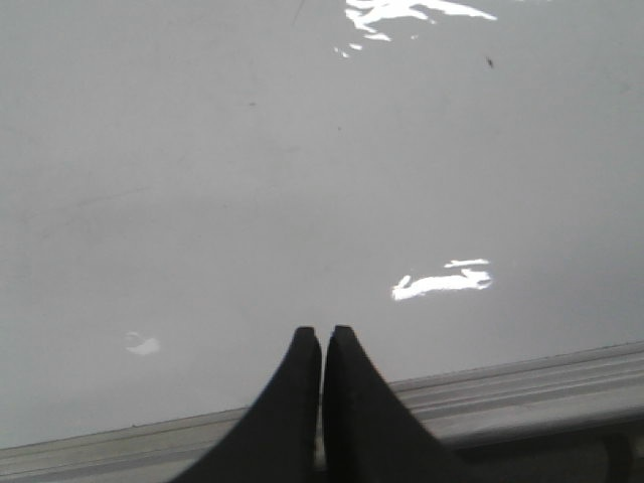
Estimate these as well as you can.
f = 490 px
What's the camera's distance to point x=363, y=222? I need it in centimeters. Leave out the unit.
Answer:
15.2
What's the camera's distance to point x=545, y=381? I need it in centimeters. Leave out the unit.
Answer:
14.3
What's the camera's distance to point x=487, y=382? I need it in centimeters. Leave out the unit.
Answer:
14.5
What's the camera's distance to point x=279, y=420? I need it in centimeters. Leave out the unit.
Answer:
7.5
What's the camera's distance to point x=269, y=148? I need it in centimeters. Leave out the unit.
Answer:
15.6
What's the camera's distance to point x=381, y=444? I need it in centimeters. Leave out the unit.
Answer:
7.0
